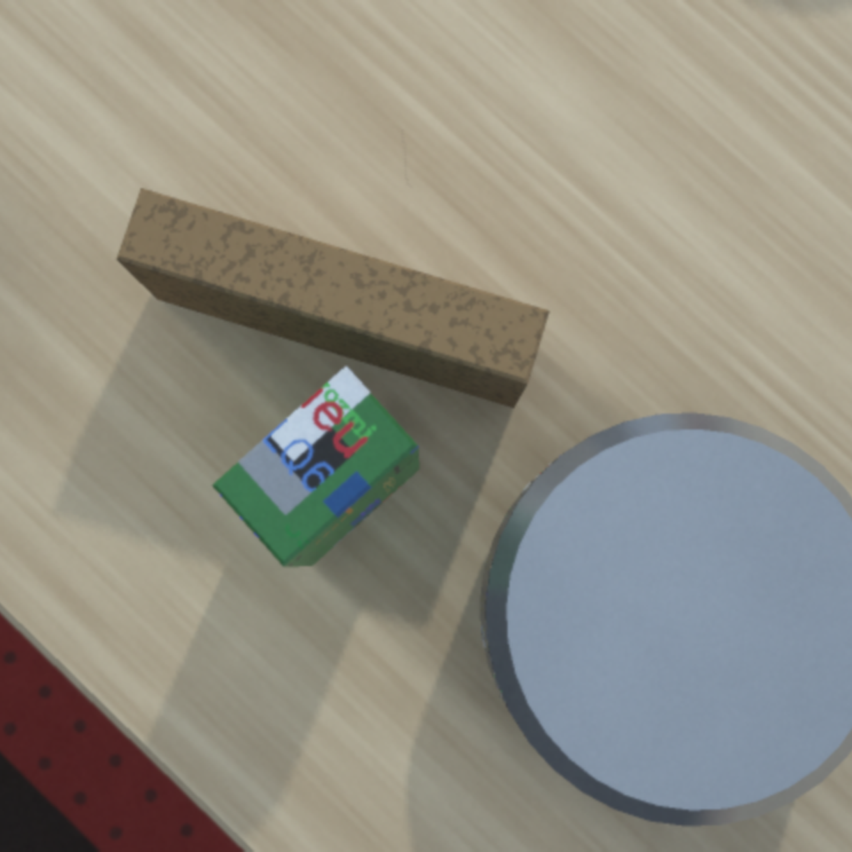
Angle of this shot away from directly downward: 7 degrees
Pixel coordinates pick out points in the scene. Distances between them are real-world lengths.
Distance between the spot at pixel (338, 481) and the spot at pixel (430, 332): 4.1 centimeters
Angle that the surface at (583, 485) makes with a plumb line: 90 degrees
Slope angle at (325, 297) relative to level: 0 degrees
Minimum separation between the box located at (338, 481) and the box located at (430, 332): 1.0 centimeters
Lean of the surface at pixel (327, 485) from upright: 90 degrees
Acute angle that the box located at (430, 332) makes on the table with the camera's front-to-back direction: 73 degrees
